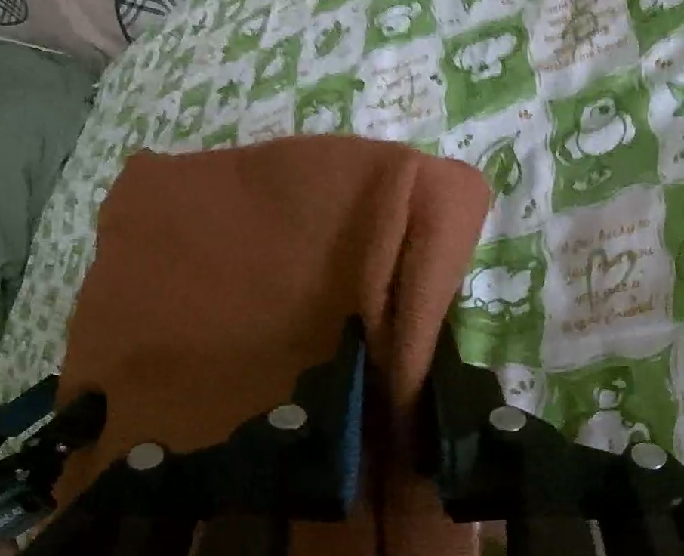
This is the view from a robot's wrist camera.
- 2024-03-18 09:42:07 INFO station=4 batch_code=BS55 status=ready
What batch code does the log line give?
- The batch code is BS55.
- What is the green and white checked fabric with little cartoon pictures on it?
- A bedsheet or bed cover
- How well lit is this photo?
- It is rather dim, especially towards the bottom where the gripper is very dark.
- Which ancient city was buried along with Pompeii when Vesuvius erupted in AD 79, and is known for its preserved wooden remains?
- Herculaneum
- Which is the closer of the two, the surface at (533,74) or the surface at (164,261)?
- The surface at (533,74).
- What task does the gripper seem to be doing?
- It seems to be gripping an orange-brown cloth item, probably to fold or move it.
